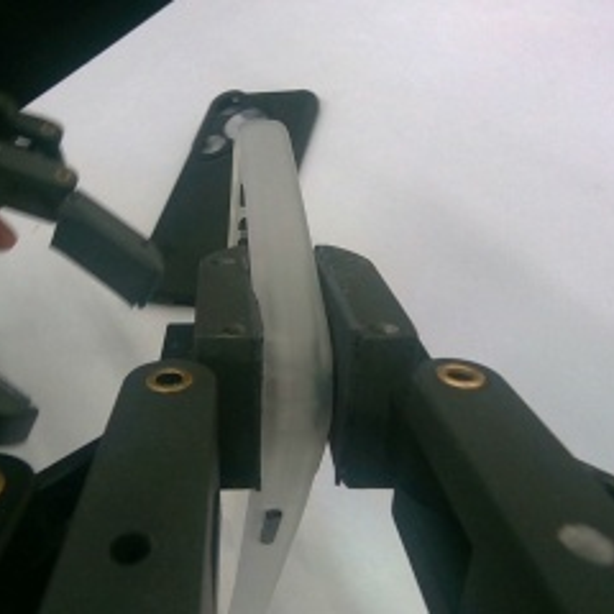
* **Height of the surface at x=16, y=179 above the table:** 142 mm
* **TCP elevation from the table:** 142 mm
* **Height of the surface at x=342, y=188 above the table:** 0 mm
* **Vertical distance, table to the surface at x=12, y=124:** 146 mm
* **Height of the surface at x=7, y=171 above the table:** 145 mm
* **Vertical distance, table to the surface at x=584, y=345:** 0 mm
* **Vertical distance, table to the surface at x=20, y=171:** 143 mm
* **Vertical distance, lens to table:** 237 mm
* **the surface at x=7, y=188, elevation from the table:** 140 mm
